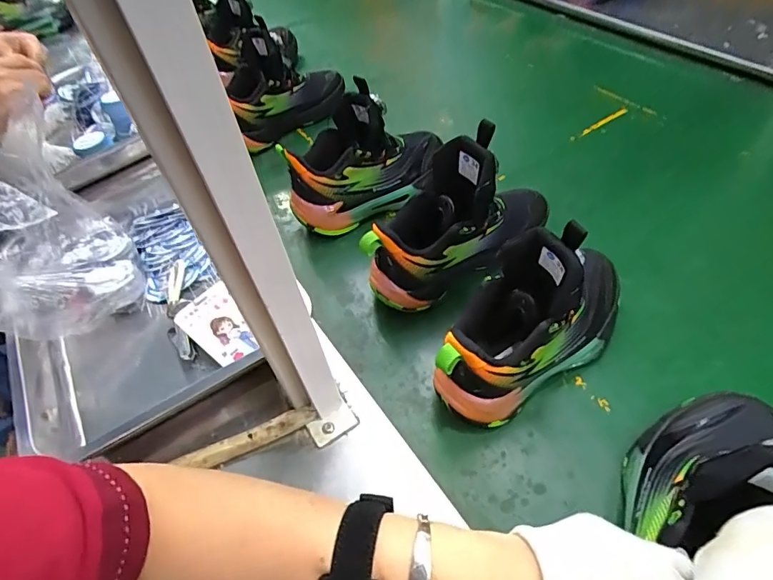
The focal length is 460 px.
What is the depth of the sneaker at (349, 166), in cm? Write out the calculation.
Opposite edges: (315, 233), (428, 131)
Physical span across the view ≈ 19.7 cm
Span in pixels = √((428 - 315)² + (233 - 131)²) = 152 px
Depth = focal length · physical span / span in pixels = 460 · 19.7 / 152 = 59.6 cm
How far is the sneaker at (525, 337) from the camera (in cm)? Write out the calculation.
Opposite edges: (587, 231), (464, 418)
Physical span across the view ≈ 20.0 cm
Span in pixels = √((587 - 464)² + (418 - 231)²) = 224 px
Depth = focal length · physical span / span in pixels = 460 · 20.0 / 224 = 41.1 cm
